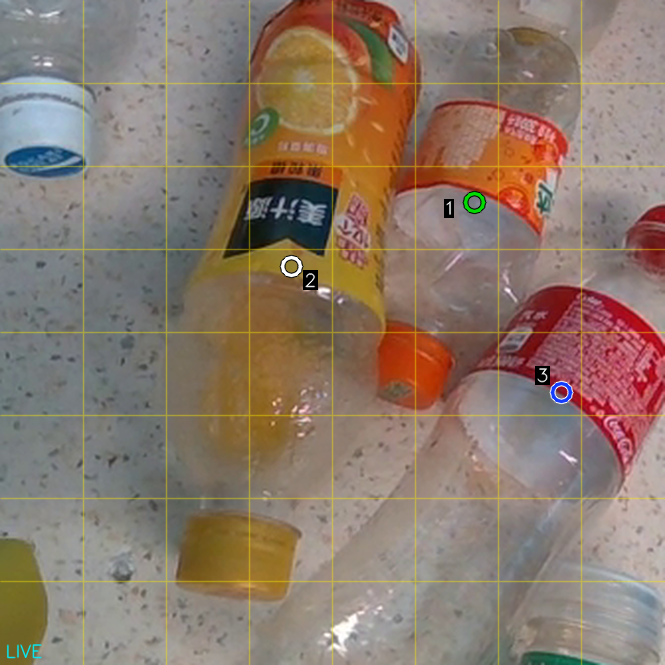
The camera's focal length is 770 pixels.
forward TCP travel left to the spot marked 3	13.0cm
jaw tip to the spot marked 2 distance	13.6cm
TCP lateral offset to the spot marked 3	Right 4.2cm
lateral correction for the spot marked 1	Right
